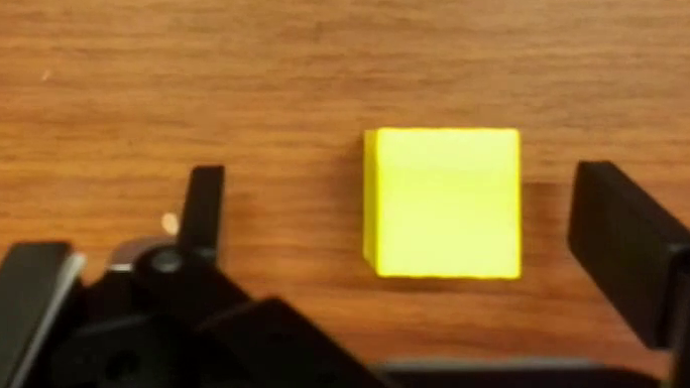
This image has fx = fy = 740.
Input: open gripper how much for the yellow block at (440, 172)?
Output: 35 mm
